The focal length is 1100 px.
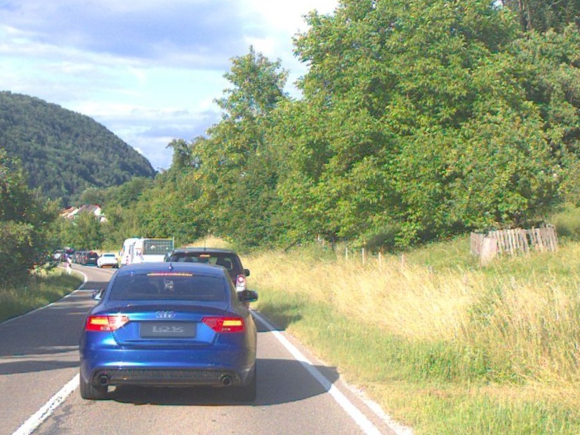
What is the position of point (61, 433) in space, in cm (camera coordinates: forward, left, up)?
(911, 191, -172)

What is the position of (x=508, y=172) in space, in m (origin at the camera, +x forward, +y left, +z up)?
(34.02, -6.62, 1.30)

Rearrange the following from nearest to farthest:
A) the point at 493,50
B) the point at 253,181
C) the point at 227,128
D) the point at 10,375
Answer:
the point at 10,375, the point at 493,50, the point at 253,181, the point at 227,128

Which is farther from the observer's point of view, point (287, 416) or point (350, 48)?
point (350, 48)

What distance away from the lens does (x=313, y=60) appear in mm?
44708

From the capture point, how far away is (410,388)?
12.3m

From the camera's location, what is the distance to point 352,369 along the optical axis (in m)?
14.3

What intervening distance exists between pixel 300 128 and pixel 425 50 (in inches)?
225

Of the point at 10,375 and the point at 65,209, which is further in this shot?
the point at 65,209

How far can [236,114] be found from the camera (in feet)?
251

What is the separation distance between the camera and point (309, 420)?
10.2m

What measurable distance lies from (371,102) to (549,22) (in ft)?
75.4

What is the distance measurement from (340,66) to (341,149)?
363 cm

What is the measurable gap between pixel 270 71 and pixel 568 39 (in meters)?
27.4

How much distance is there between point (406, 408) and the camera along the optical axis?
1079 centimetres

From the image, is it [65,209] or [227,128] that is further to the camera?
[227,128]

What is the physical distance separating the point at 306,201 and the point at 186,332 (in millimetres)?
36248

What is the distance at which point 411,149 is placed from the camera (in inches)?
1675

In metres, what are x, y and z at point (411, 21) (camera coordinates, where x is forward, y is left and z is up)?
(43.22, -4.68, 7.22)

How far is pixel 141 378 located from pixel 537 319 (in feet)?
21.6

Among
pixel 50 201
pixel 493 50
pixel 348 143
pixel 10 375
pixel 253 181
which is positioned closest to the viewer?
pixel 10 375

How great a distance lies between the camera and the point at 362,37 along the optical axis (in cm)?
4343

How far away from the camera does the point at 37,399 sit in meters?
11.1
